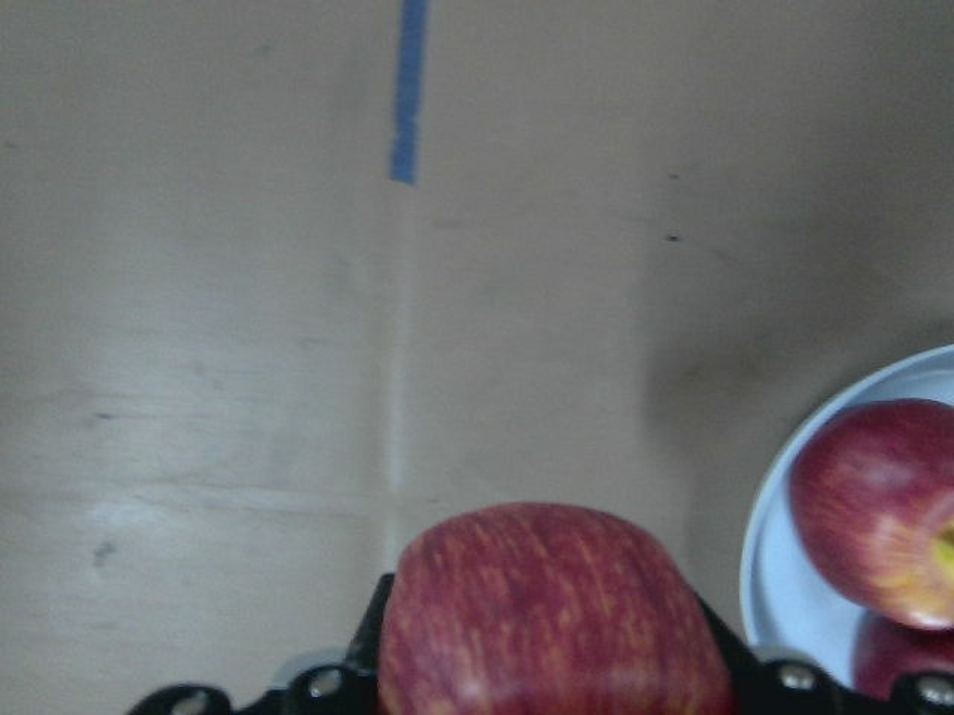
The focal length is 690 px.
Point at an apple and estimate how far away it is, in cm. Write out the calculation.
Location: (528, 609)
Edge pixels: (386, 608), (699, 608)
Apparent size = 699 − 386 = 313 px
Real size ≈ 5.9 cm
Distance from the camera = focal length × real size ÷ apparent size = 690 × 5.9 ÷ 313 = 13.0 cm
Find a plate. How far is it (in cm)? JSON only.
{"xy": [793, 611], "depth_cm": 29.3}
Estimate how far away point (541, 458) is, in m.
0.287
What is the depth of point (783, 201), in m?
0.269
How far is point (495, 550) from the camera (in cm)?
13.6
